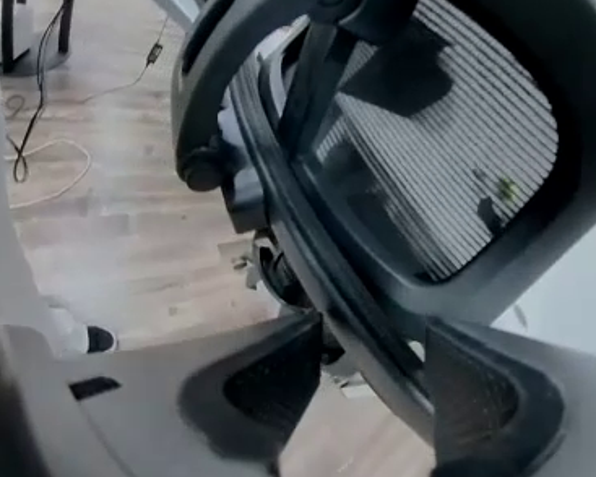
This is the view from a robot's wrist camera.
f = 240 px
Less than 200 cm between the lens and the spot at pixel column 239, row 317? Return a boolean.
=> true
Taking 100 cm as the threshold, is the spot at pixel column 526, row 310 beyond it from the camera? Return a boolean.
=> false
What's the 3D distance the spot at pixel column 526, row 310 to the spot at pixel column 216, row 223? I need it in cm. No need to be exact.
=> Around 126 cm, point to point.
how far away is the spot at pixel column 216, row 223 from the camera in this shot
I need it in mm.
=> Estimated at 1148 mm.
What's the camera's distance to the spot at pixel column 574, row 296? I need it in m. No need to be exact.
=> Estimated at 0.57 m.
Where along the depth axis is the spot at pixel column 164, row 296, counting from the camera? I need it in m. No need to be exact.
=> The depth is 0.92 m.
